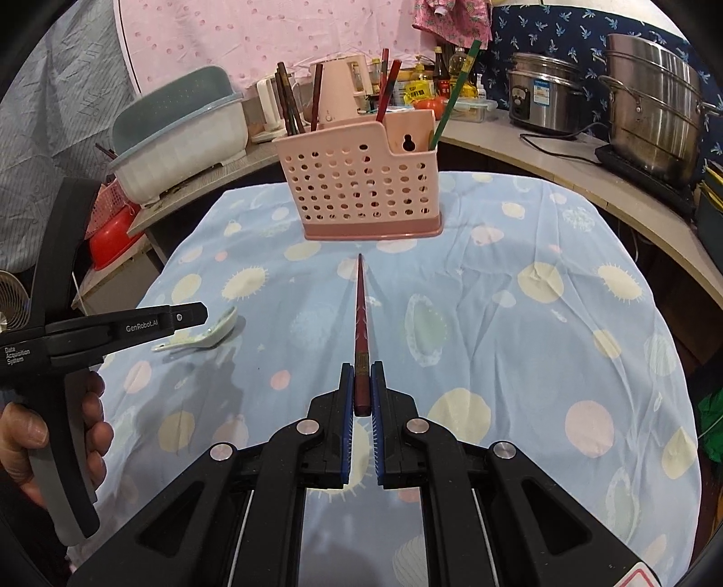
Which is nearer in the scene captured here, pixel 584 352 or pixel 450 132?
pixel 584 352

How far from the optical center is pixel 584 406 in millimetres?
151

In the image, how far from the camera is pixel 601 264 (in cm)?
23.4

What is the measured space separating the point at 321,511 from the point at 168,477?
0.456 feet

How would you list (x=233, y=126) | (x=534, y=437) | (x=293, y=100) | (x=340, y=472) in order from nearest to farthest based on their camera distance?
(x=340, y=472), (x=534, y=437), (x=293, y=100), (x=233, y=126)

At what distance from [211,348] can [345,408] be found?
231 mm

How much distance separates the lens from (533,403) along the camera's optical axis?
167 millimetres

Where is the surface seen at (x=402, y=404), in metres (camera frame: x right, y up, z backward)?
(0.013, -0.035, -0.092)

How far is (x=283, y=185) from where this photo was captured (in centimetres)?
48.5

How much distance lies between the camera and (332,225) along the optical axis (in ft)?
1.141

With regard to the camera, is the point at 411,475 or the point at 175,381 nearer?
the point at 411,475

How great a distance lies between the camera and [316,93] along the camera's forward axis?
0.882 feet

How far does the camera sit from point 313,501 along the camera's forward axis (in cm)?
15.0

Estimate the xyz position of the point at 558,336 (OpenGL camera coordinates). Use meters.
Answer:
(0.166, -0.027, -0.196)

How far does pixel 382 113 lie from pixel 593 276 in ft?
0.907

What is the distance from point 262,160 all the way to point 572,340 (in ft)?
2.179

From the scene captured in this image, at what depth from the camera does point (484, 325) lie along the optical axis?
0.731 feet

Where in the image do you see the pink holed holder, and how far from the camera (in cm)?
(361, 189), 30.0 cm
